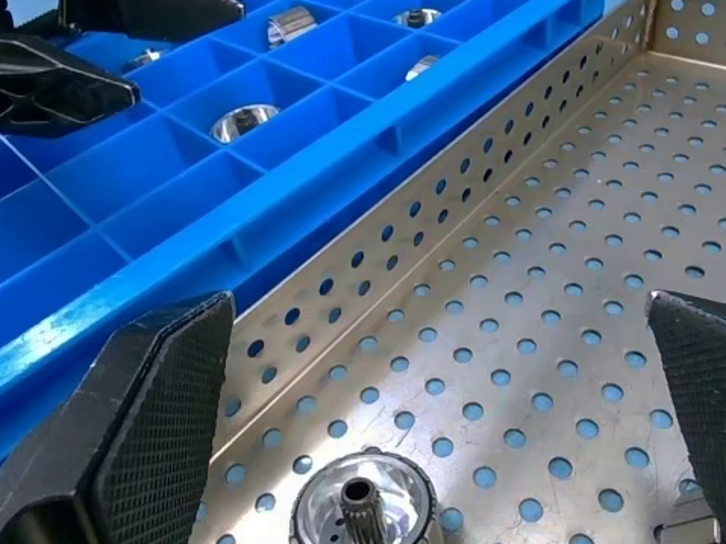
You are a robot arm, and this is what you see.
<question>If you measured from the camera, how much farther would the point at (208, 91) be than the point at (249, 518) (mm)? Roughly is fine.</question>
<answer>105mm</answer>
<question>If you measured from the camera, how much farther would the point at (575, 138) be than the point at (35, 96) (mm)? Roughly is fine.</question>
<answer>107mm</answer>
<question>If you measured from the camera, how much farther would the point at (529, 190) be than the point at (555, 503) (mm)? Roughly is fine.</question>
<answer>89mm</answer>
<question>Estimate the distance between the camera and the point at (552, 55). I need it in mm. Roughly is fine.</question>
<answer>255mm</answer>
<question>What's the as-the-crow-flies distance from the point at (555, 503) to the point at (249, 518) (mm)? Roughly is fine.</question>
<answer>82mm</answer>
